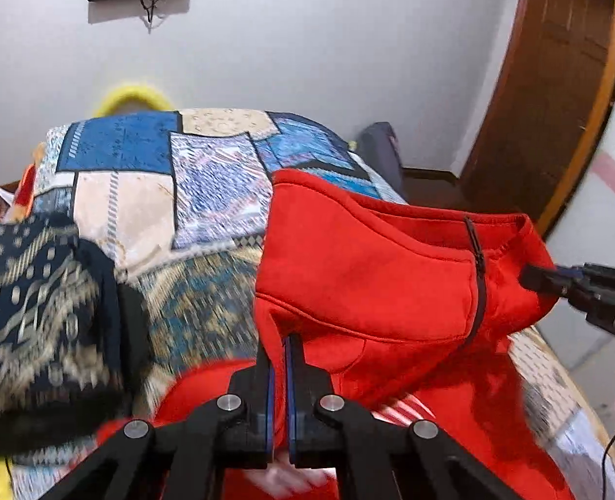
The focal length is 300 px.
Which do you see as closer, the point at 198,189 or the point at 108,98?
the point at 198,189

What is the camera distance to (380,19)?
112.8cm

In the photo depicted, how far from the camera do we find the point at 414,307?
154 millimetres

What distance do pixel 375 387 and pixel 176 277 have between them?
0.26 meters

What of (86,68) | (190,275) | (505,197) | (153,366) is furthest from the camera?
(505,197)

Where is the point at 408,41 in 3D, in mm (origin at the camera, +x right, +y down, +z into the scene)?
(566, -1119, 1258)

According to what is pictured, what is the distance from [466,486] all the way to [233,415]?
0.203ft

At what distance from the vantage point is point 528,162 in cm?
144.6

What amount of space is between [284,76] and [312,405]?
4.647 ft

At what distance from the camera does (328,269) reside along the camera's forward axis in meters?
0.14

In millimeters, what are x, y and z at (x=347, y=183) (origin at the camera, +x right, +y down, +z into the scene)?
(75, -125, 547)

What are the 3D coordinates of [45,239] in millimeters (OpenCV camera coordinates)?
(-236, -14, 194)

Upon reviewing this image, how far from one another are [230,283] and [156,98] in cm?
113.9

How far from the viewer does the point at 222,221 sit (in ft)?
1.42

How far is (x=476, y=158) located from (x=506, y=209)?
1.411 ft

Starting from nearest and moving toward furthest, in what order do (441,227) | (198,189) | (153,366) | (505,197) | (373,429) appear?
(373,429) < (441,227) < (153,366) < (198,189) < (505,197)

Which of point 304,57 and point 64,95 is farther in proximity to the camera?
point 304,57

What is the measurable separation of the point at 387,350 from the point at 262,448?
0.313 ft

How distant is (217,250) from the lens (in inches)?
13.77

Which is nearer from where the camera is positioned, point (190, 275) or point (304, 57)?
point (190, 275)

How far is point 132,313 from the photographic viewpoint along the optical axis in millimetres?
259

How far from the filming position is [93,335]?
0.545 ft

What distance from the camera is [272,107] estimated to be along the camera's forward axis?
1302 mm
